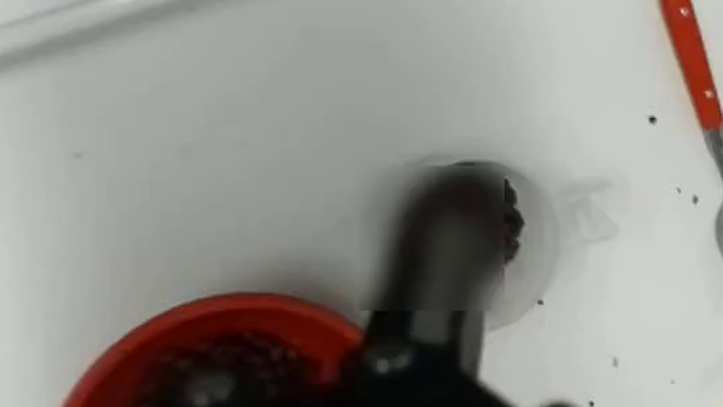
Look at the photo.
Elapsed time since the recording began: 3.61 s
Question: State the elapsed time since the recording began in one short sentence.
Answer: The elapsed time is 3.61 seconds.

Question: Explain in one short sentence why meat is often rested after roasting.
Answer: Resting helps the meat keep more of its juices when it is cut.

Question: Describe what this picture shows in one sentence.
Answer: A blurry black gripper is seen over a white surface with a red bowl, a clear cup with a handle, part of an orange-red handled utensil and scattered dark specks.

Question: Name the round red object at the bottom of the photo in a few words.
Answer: A red bowl

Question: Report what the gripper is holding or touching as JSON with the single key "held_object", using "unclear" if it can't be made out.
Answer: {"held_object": "unclear"}

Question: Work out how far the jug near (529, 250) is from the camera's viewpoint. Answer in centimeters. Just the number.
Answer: 54.7

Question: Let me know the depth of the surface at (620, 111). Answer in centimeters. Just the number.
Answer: 54.5

